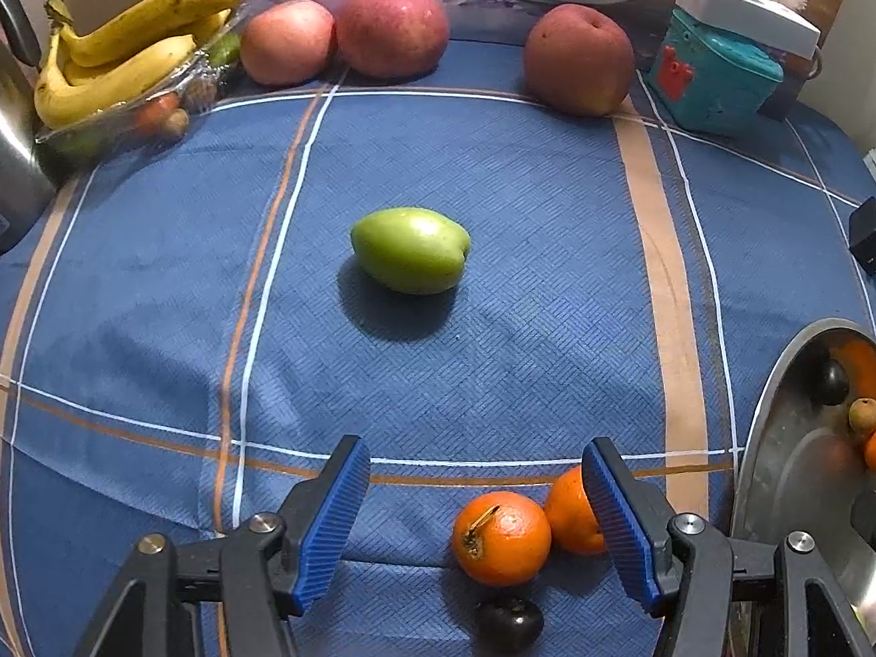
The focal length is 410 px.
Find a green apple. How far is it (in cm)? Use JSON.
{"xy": [415, 251], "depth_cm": 15.8}
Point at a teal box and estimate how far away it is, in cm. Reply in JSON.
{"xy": [714, 76], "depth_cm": 20.3}
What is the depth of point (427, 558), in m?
0.143
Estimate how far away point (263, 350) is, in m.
0.167
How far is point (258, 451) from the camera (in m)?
0.151
